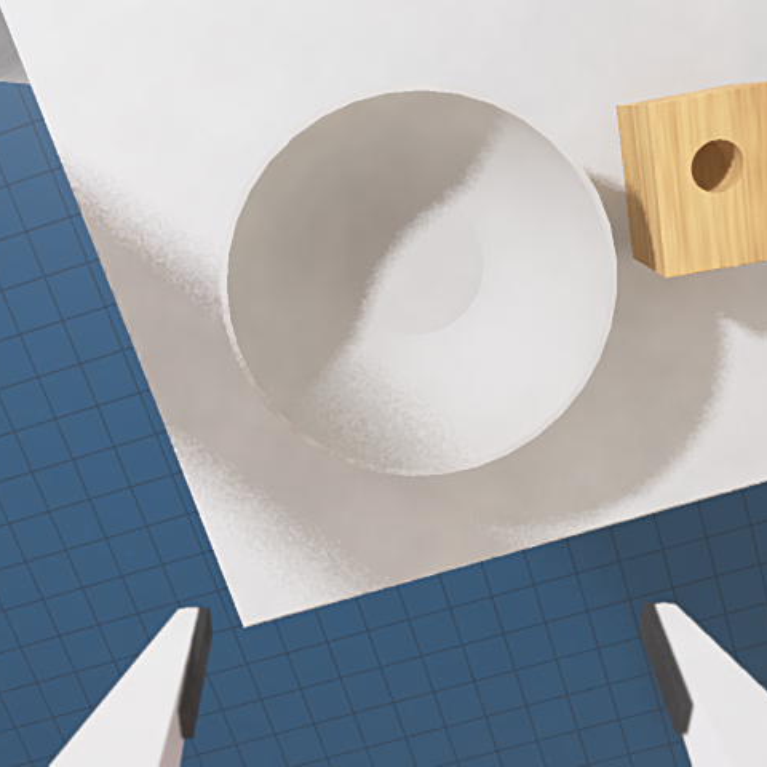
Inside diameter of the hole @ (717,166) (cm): 2.3
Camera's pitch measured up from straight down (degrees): 15
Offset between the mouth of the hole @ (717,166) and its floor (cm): 2.7
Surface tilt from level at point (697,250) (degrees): 0
